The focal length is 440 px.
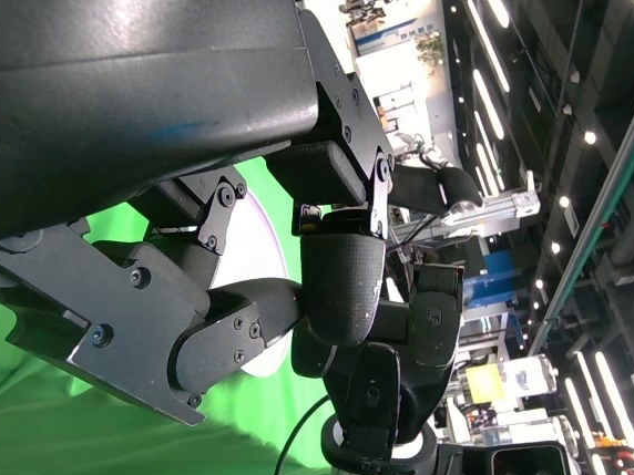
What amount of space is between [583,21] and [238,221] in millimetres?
4194

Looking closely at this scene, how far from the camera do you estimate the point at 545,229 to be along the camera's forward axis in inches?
194.30

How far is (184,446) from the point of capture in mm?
304

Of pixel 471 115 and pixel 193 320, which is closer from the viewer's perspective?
pixel 193 320

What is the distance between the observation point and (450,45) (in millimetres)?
4794

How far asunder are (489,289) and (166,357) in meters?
5.351

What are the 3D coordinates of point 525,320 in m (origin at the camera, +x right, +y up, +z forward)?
(2.487, -0.990, 5.087)

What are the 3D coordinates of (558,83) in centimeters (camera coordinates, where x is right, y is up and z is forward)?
(244.0, 156.0, 435.2)

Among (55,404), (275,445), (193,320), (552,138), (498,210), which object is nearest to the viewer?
(193,320)

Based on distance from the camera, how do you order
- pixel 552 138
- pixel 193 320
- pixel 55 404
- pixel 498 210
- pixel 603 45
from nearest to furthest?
pixel 193 320
pixel 55 404
pixel 498 210
pixel 603 45
pixel 552 138

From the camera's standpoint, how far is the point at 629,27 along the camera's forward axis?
9.824 ft

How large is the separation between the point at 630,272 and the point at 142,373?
493.6 centimetres

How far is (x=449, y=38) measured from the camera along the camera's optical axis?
187.44 inches

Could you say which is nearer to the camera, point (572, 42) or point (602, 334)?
point (572, 42)

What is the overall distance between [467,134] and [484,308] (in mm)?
2068

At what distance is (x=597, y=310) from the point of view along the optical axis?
15.753 ft

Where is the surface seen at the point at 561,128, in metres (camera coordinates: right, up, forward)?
(2.453, 1.091, 4.311)

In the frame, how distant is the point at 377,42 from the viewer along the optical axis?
15.871 feet

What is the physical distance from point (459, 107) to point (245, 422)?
207.16 inches

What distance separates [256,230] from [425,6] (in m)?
4.924

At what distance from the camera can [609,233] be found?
4.096 metres

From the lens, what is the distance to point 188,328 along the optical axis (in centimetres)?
10.6

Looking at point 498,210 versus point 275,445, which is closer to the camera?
point 275,445
